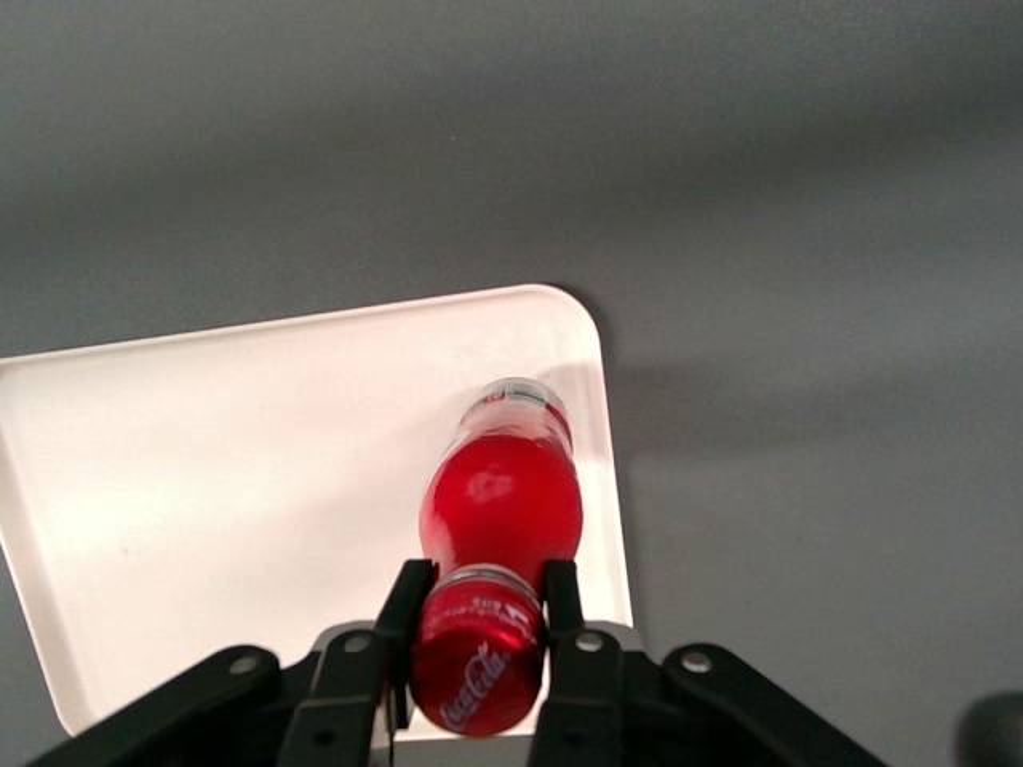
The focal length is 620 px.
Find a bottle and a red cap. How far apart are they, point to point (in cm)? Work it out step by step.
Bottle: pixel (502, 504), depth ≈ 16.5 cm
Red cap: pixel (477, 654), depth ≈ 11.6 cm
Difference across the image ≈ 1.9 cm
Depth difference = 16.5 - 11.6 = 4.9 cm
Straight-line distance = √(difference across the image² + depth difference²) = √(1.9² + 4.9²) = 5.3 cm
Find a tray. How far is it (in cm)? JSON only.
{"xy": [211, 491], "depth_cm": 35.9}
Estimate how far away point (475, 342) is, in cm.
32.7
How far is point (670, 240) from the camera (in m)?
0.310
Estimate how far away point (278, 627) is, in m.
0.374
